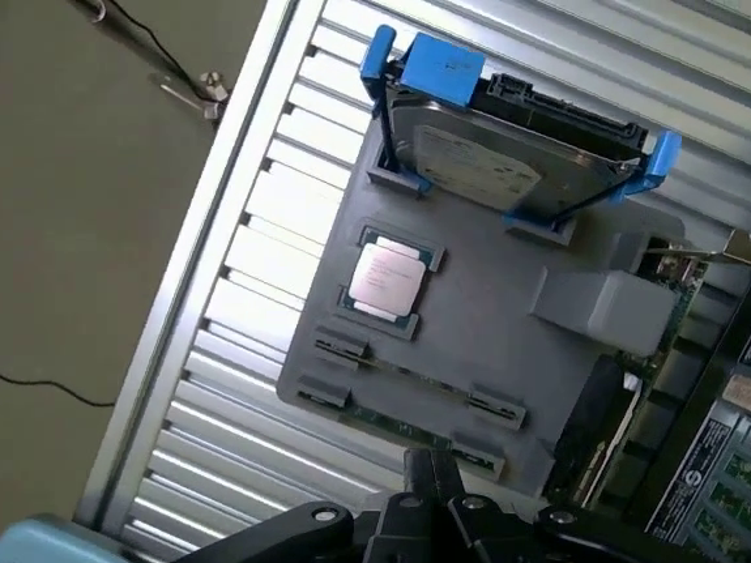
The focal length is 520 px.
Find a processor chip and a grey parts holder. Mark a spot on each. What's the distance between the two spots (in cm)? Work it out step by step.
Processor chip: pixel (387, 277), depth ≈ 32.8 cm
Grey parts holder: pixel (483, 378), depth ≈ 34.5 cm
Gap across the image ≈ 9.2 cm
Depth gap = 34.5 - 32.8 = 1.7 cm
Total distance = √(gap across the image² + depth gap²) = √(9.2² + 1.7²) = 9.4 cm
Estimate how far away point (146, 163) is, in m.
1.220
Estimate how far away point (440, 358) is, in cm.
34.6
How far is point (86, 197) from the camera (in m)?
1.242
